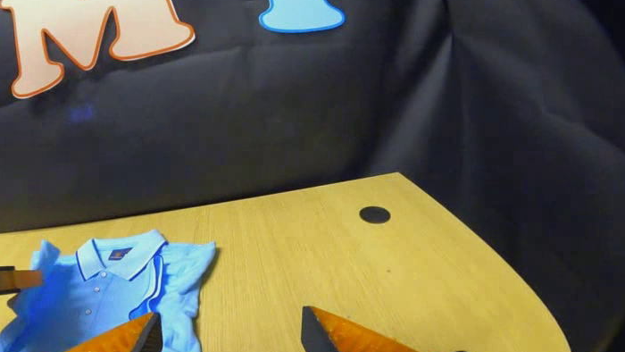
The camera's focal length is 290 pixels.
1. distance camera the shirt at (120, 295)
11.6 inches
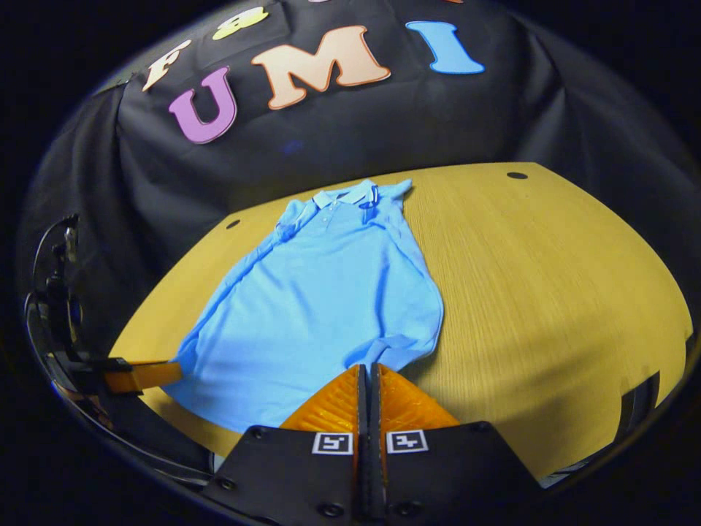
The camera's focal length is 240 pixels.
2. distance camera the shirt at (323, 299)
11.5 inches
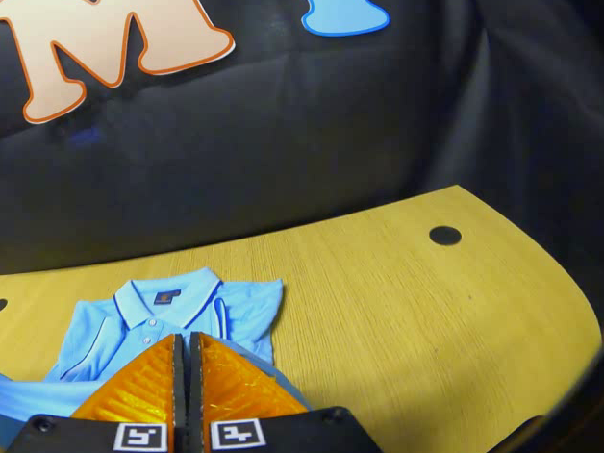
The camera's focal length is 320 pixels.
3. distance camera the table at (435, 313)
13.9 inches
